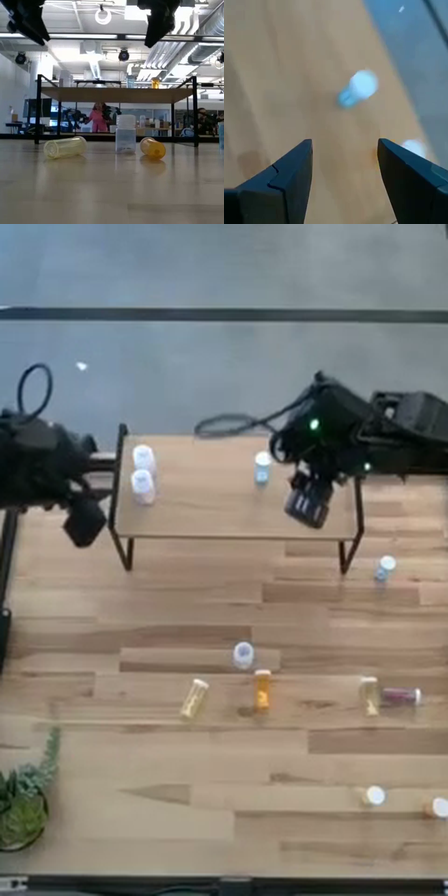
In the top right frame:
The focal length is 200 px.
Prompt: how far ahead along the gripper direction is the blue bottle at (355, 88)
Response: Roughly 9.3 centimeters

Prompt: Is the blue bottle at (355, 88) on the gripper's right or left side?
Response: Right

